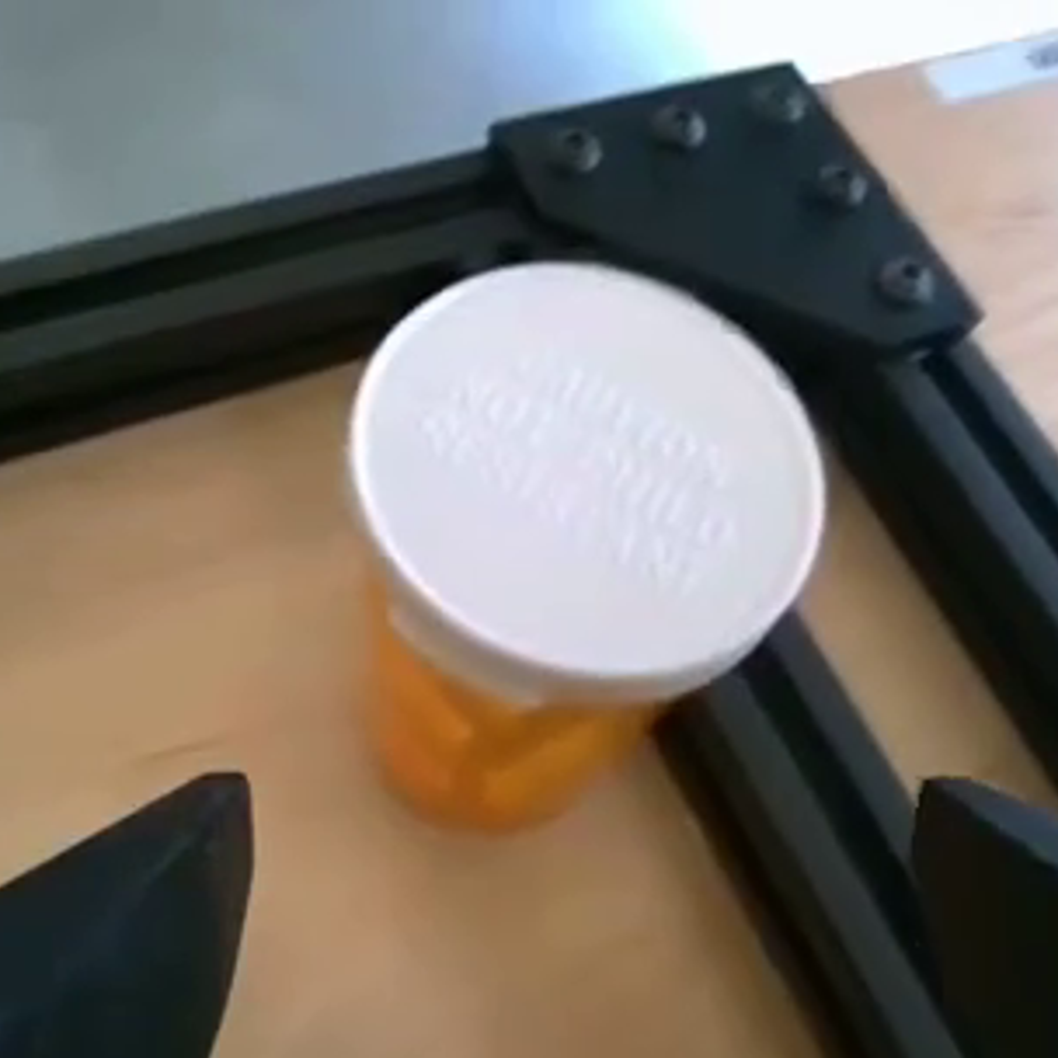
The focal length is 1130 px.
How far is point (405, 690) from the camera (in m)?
0.135
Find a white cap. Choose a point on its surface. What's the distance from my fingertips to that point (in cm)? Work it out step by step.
Where the fingertips would meet: at (596, 810), depth ≈ 10.9 cm
White cap: at (586, 468), depth ≈ 10.4 cm
Ahead = object depth - fingertip depth = 10.4 - 10.9 = -0.5 cm
Right of the fingertips ≈ -0.1 cm
Down from the fingertips ≈ -3.3 cm
Straight-line distance = √(ahead² + right² + down²) = √((-0.5)² + (-0.1)² + (-3.3)²) = 3.3 cm
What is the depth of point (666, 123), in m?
0.183
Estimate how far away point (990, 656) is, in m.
0.176
